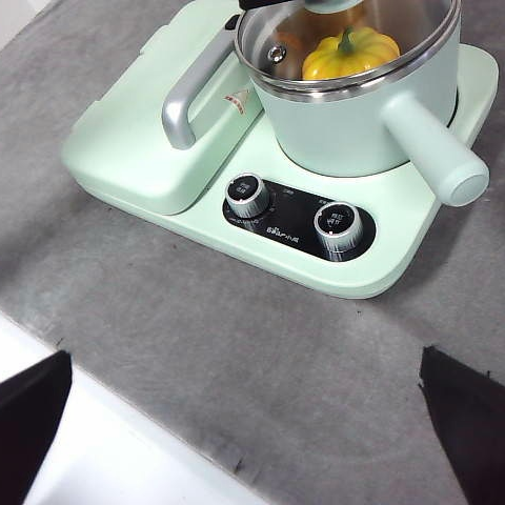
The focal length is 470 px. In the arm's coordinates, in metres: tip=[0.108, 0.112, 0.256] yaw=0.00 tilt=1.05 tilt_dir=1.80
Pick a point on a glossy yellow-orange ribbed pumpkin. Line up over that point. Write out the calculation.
Glossy yellow-orange ribbed pumpkin: at (352, 54)
Going straight down, the gripper lands: below the image
Error right in the image ~ 0.042 m
Error up in the image ~ 0.301 m
Image right, in the arm's axes = (cos(yaw), sin(yaw)) = (cos(0.00), sin(0.00)) = (1.000, 0.000)
Image up, in the arm's axes = (-sin(yaw), cos(yaw)) = (0.000, 1.000)
Move = error right * image right + error up * image up = 0.042 * (1.000, 0.000) + 0.301 * (0.000, 1.000) = (0.042, 0.301) m
New position = tip + move = (0.108, 0.112) + (0.042, 0.301) = (0.150, 0.413) m
Distance to move = sqrt(0.042**2 + 0.301**2) = 0.304 m
Lined up before moving (within 0.02 m)? 0.304 >= 0.02, so no
